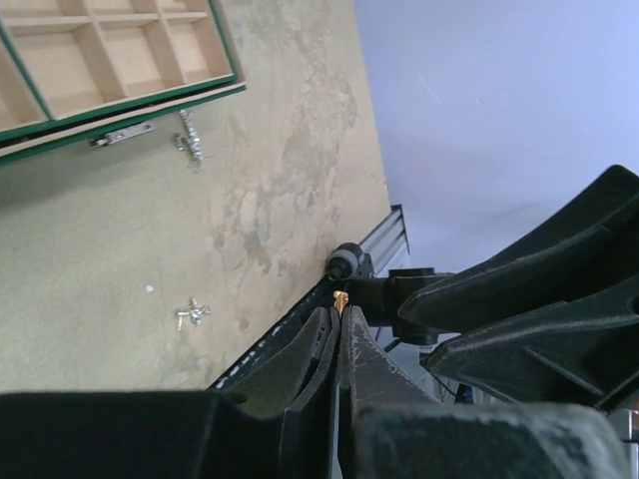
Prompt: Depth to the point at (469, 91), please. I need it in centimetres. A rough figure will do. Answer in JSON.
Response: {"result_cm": 67}

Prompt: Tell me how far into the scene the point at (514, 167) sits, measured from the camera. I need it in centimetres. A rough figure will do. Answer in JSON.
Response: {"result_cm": 67}

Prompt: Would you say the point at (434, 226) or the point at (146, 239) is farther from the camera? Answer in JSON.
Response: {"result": "point at (434, 226)"}

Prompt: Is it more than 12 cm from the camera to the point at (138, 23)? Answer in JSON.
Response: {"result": true}

